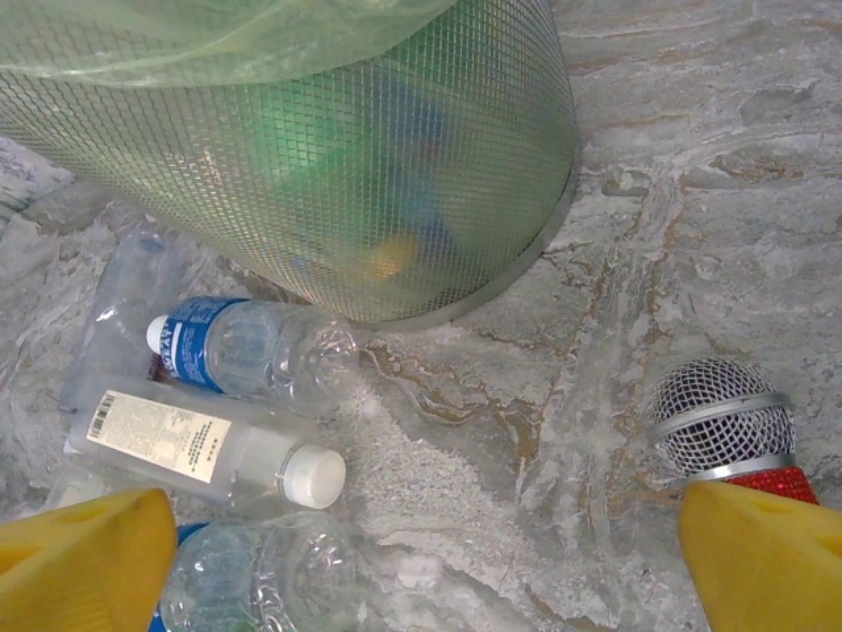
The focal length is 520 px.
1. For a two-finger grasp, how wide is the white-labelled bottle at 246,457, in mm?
53
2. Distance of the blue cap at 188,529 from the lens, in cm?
26.9
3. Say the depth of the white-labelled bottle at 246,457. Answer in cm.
26.4
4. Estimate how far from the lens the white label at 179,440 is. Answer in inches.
11.2
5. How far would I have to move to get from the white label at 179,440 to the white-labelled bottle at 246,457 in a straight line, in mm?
50
